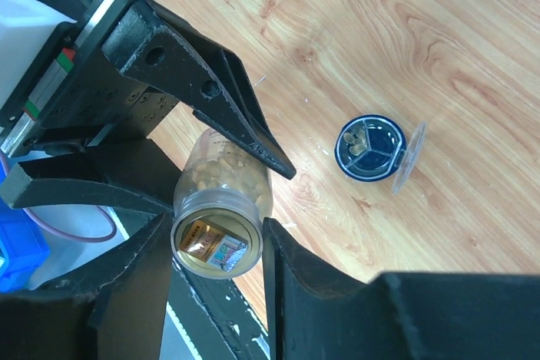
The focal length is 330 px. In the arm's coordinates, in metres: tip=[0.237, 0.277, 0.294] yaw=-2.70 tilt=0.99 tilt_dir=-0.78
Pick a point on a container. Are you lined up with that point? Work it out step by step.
Container: at (373, 153)
Where the gripper would land if it went straight down: (336, 201)
Gap right in the picture: about 0.044 m
Gap up in the picture: about 0.055 m
Picture right, in the arm's axes = (cos(yaw), sin(yaw)) = (cos(-2.70), sin(-2.70)) = (-0.904, -0.427)
Picture up, in the arm's axes = (-sin(yaw), cos(yaw)) = (0.427, -0.904)
Move = gap right * picture right + gap up * picture up = 0.044 * (-0.904, -0.427) + 0.055 * (0.427, -0.904) = (-0.016, -0.069) m
Target = tip + move = (0.237, 0.277) + (-0.016, -0.069) = (0.221, 0.208) m
Length of the move = sqrt((-0.016)^2 + (-0.069)^2) = 0.071 m
Lined up (within 0.02 m)? 0.071 >= 0.02, so no
